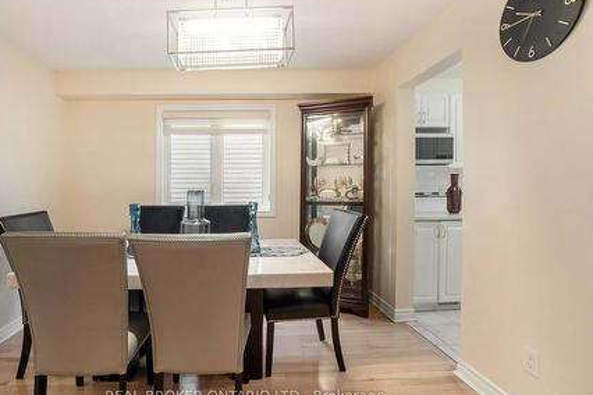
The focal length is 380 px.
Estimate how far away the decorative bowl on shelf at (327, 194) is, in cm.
371.6
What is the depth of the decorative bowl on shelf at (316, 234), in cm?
369.5
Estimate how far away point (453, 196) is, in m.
3.714
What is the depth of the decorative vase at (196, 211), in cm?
248.6
